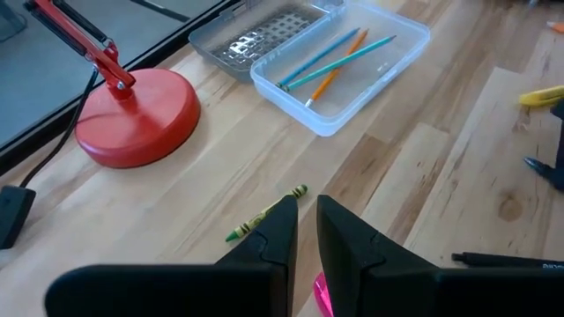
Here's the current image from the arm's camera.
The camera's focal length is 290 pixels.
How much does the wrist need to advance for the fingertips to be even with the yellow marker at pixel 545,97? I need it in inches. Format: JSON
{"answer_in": 9.5}
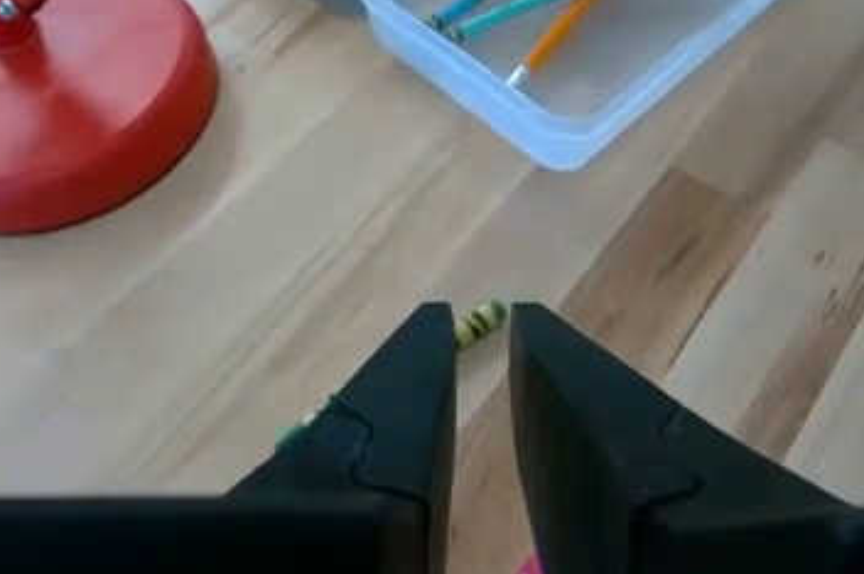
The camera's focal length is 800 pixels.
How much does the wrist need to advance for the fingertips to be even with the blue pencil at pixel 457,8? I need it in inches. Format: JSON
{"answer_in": 11.7}
